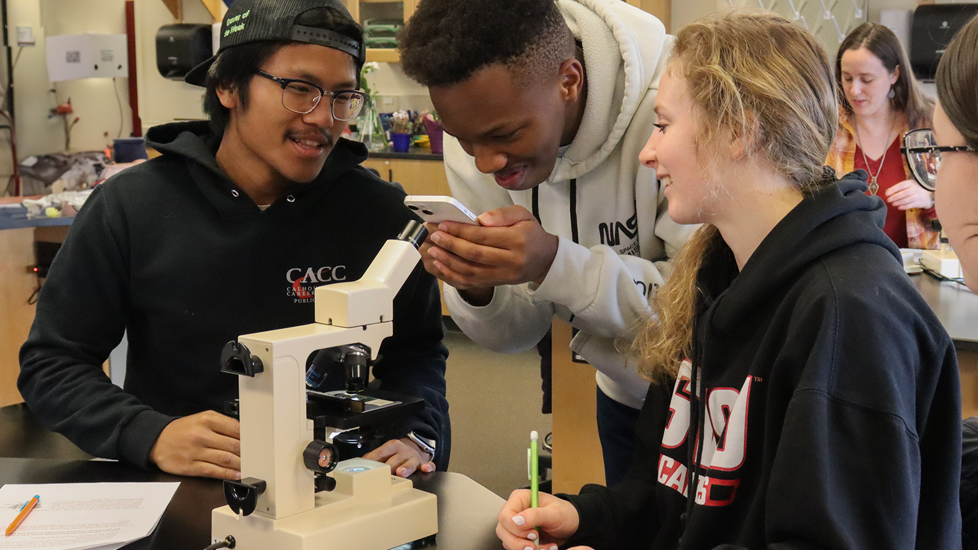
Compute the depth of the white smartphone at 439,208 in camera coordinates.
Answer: 5.8 ft
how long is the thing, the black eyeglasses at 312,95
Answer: 0.5 ft
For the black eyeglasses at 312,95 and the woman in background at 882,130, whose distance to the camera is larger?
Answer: the woman in background
